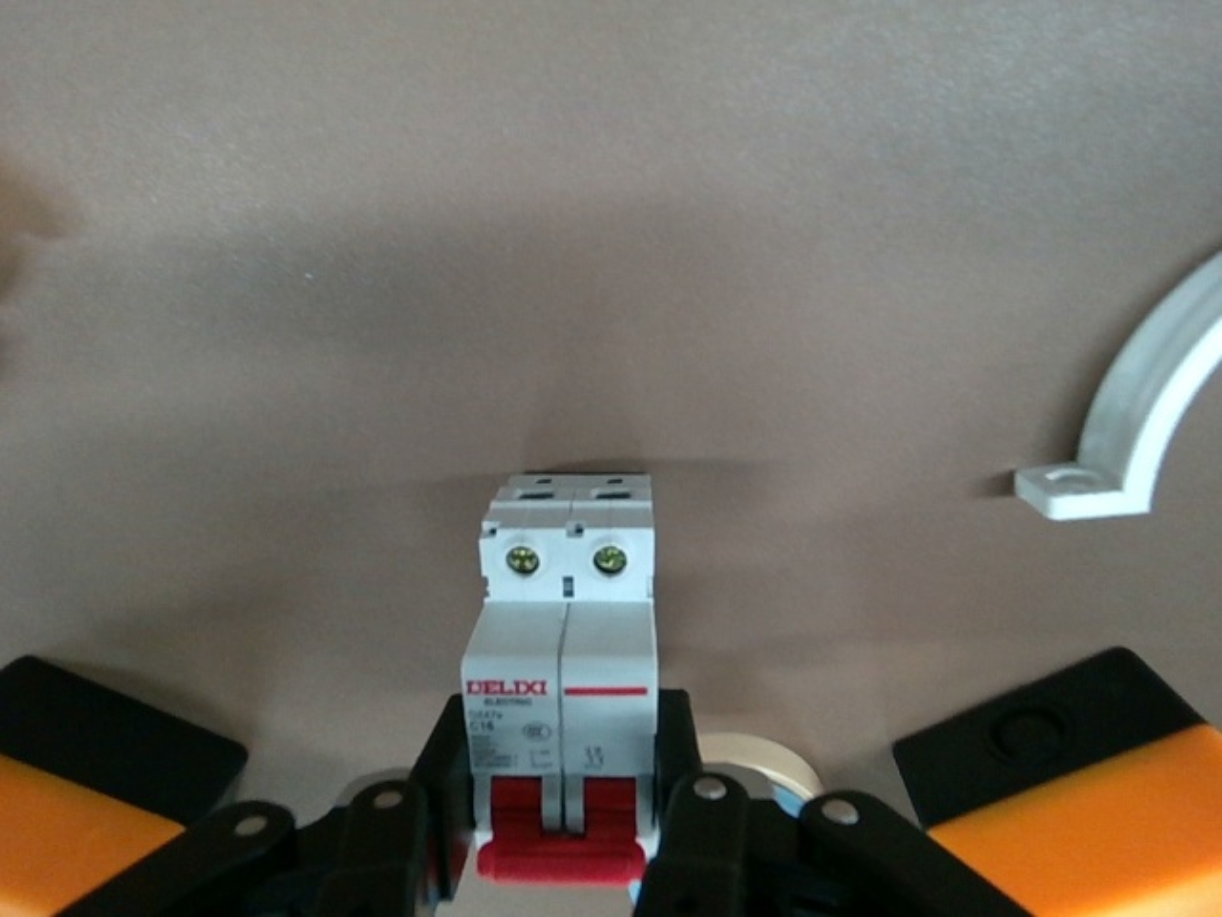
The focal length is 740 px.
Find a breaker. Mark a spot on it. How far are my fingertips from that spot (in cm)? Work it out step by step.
Where the fingertips would meet: pixel (566, 730), depth ≈ 16.4 cm
Breaker: pixel (562, 650), depth ≈ 13.7 cm
Forward = object depth − fingertip depth = 13.7 − 16.4 = -2.7 cm
Right of the fingertips ≈ 0.1 cm
Down from the fingertips ≈ -2.5 cm
Total distance = √(forward² + right² + down²) = √((-2.7)² + 0.1² + (-2.5)²) = 3.7 cm
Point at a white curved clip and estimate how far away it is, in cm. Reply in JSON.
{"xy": [1169, 358], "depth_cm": 15.8}
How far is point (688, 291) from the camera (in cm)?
17.4
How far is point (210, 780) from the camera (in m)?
0.222
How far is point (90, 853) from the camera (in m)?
0.188
